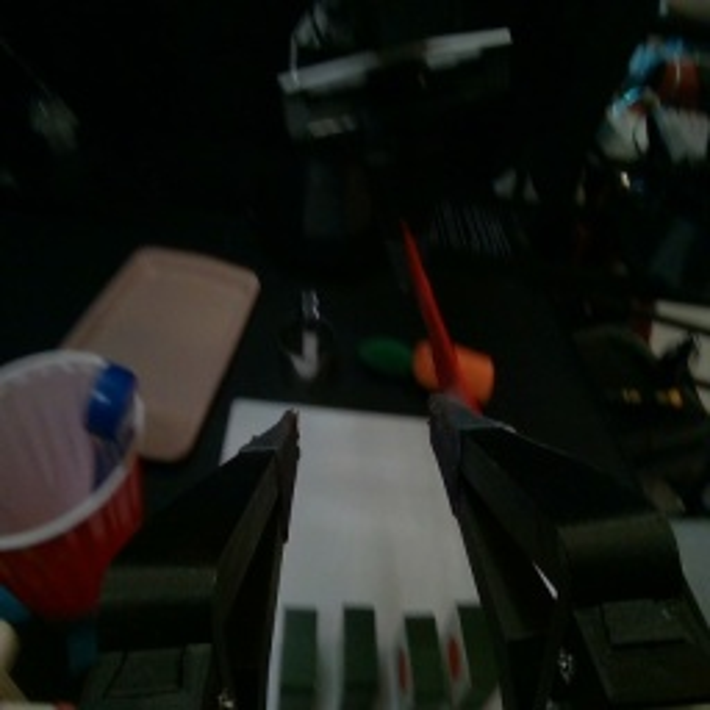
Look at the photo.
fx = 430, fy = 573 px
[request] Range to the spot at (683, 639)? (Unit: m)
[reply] around 0.068 m
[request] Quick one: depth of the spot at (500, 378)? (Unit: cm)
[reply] around 45.4 cm
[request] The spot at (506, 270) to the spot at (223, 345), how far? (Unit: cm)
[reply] around 38.6 cm
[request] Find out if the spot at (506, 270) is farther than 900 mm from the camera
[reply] nope
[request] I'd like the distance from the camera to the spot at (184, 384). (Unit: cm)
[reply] around 38.7 cm
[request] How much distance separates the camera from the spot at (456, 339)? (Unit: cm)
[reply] around 48.6 cm
